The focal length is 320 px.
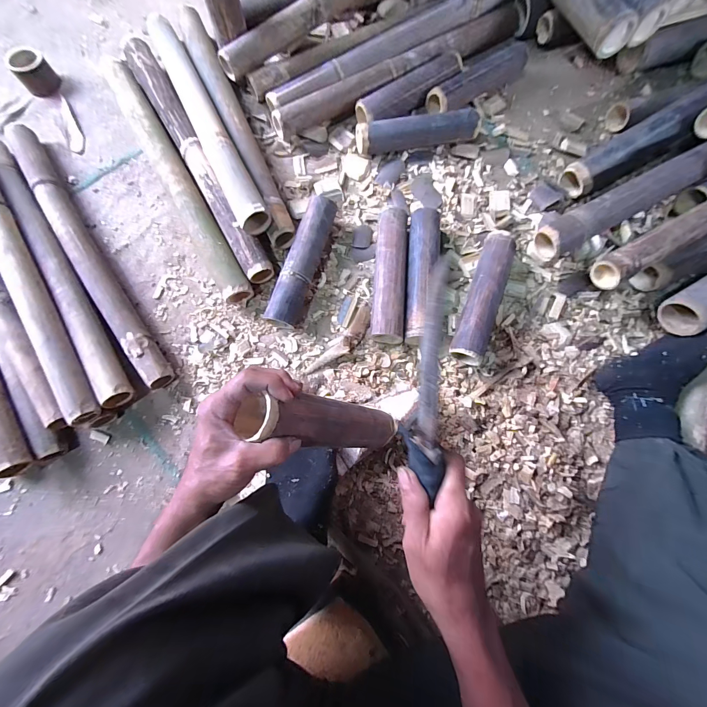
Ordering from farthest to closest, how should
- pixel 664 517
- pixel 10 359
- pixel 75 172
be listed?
pixel 75 172, pixel 10 359, pixel 664 517

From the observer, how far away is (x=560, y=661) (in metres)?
0.383

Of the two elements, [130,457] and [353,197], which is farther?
[353,197]

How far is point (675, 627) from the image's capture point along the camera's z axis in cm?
35.4

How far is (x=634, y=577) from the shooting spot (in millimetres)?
397

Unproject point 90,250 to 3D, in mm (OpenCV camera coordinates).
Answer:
(-510, -200, 622)

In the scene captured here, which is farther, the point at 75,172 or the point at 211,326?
the point at 75,172

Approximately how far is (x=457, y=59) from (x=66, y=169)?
885mm

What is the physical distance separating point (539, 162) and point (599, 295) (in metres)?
0.332

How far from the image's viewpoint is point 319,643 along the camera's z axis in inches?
16.79

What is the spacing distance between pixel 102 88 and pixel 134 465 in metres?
0.862

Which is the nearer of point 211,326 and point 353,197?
point 211,326

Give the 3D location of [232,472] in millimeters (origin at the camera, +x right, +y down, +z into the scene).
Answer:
(-108, 106, 286)

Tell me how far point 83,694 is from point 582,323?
30.32 inches

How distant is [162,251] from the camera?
656 mm

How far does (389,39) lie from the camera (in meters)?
0.708

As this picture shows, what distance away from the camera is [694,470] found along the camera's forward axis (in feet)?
1.535

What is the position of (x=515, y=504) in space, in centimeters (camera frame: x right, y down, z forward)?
(27.8, 25.9, 55.1)

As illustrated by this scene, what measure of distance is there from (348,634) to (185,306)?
0.605 meters

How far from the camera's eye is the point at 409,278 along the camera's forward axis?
1.982 feet

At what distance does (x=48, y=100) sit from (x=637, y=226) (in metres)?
1.344

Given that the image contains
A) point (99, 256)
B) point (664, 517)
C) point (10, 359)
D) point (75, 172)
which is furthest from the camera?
point (75, 172)

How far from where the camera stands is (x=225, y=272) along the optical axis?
58.1 centimetres
